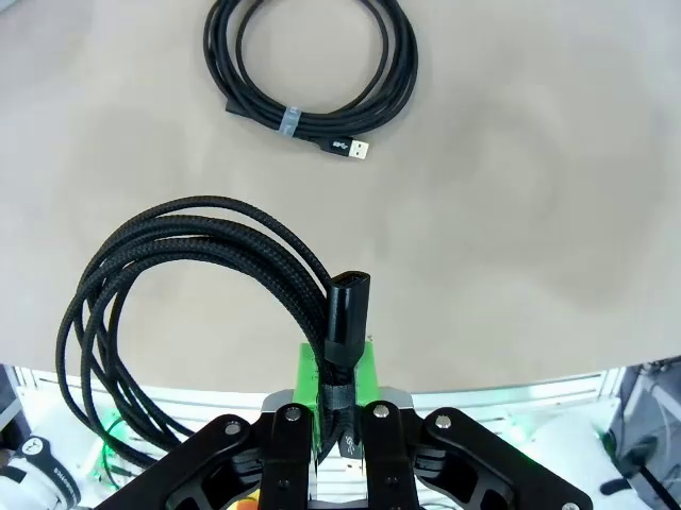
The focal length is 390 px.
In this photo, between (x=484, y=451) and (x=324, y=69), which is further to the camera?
(x=324, y=69)

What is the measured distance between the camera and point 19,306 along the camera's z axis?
0.992 ft

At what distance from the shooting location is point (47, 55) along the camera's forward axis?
24.2 cm

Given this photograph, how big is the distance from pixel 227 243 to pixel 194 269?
0.19m

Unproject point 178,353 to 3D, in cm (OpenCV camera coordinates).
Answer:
(-14.4, 8.2, 31.8)

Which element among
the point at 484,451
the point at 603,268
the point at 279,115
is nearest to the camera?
the point at 484,451

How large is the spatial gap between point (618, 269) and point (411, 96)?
0.859ft

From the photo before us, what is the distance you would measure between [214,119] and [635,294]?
0.43 meters

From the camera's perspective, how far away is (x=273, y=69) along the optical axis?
0.26 m

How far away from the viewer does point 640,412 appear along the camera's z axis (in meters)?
1.37

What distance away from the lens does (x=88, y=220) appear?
28.4 centimetres

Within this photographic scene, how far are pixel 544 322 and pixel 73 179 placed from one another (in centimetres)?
44.3

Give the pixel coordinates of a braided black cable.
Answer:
[159, 265]

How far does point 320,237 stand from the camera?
11.62 inches

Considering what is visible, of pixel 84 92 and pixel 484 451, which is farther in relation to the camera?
pixel 84 92

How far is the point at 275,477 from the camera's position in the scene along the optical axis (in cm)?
7.9

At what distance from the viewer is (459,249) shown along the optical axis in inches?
11.85

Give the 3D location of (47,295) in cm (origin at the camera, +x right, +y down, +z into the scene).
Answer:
(-28.7, 3.4, 30.0)
